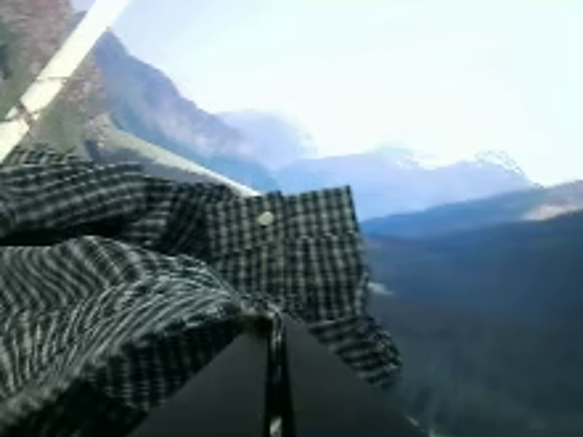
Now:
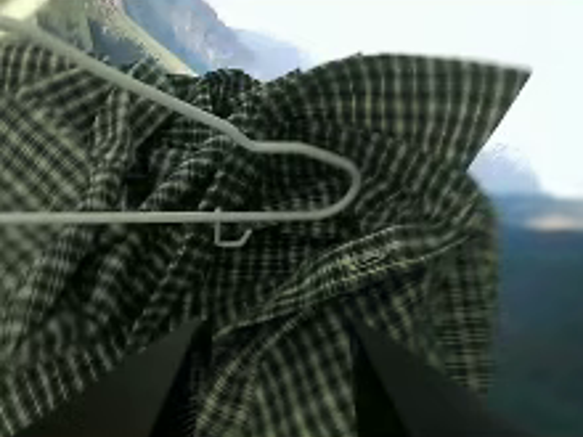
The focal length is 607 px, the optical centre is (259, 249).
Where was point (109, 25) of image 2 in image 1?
[105, 139]
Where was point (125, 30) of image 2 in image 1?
[120, 140]
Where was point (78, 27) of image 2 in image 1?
[78, 148]
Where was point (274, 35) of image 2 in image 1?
[253, 110]
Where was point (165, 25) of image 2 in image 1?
[154, 126]
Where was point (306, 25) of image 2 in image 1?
[278, 94]
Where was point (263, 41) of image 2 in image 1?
[245, 117]
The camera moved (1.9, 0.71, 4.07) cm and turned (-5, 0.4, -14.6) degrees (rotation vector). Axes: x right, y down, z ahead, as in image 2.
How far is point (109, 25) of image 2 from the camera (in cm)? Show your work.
Match in image 1: (105, 139)
Lens distortion: small
With the camera's turn undone = (105, 139) rotated by (5, -0.4, 14.6) degrees = (137, 47)
Parallax in x = 137 - 109 = 28 px
Pixels from centre = 137 - 259 = -122 px
Depth = (focal length * move right - pixels from centre * move ahead) / parallax = (607 * 1.9 - (-122) * 4.07) / 28 = (1153.3 - (-496.54)) / 28 = 1649.84 / 28 = 58.9 cm
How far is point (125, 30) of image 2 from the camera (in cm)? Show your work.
Match in image 1: (120, 140)
Lens distortion: small
With the camera's turn undone = (120, 140) rotated by (5, -0.4, 14.6) degrees = (152, 52)
Parallax in x = 152 - 125 = 27 px
Pixels from centre = 152 - 259 = -107 px
Depth = (focal length * move right - pixels from centre * move ahead) / parallax = (607 * 1.9 - (-107) * 4.07) / 27 = (1153.3 - (-435.49)) / 27 = 1588.79 / 27 = 58.8 cm
